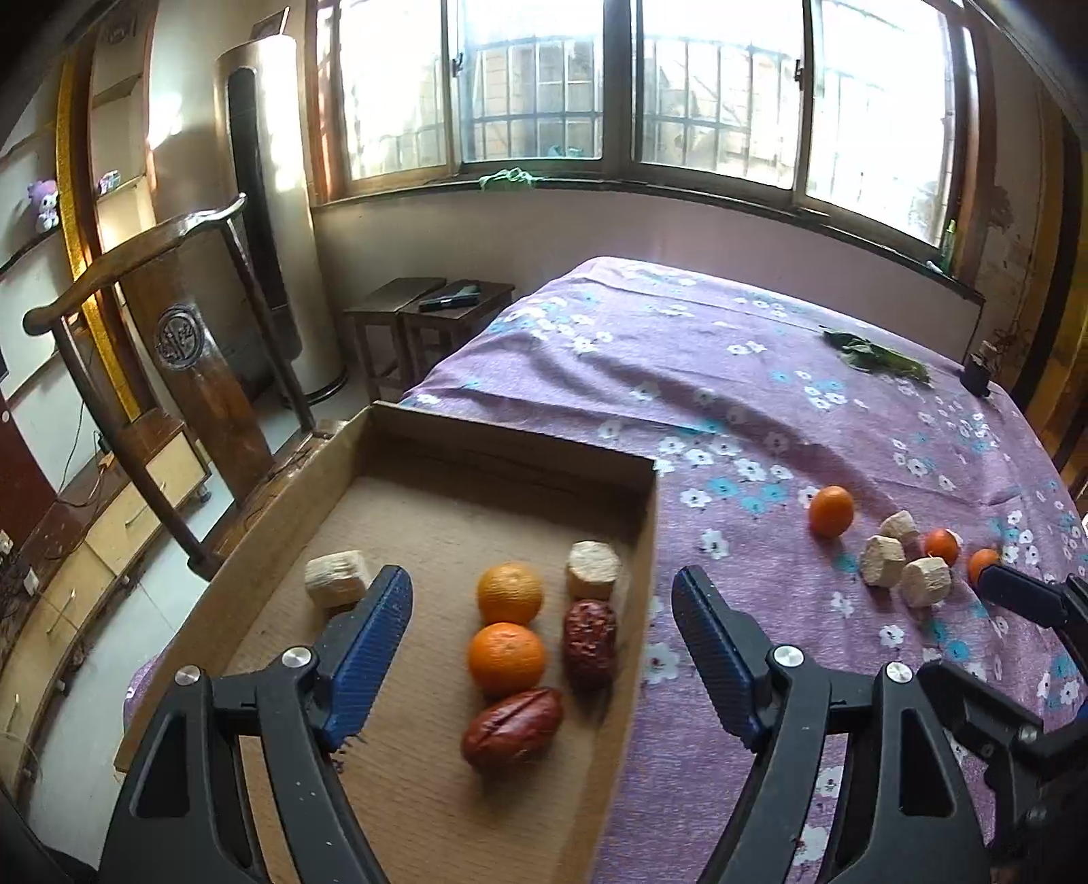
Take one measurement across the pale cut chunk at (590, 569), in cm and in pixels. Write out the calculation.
Actual size ~ 2.8 cm
Endpoints: (567, 567), (619, 572)
Apparent size = sqrt((619 - 567)**2 + (572 - 567)**2) = 52 px
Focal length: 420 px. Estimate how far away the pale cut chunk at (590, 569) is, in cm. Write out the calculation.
Distance = focal length * actual size / apparent size = 420 * 2.8 / 52 = 22.6 cm
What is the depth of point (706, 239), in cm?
111.0
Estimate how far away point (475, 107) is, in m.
1.23
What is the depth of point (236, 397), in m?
0.58
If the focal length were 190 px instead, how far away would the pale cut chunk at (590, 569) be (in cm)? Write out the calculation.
Distance = focal length * actual size / apparent size = 190 * 2.8 / 52 = 10.2 cm
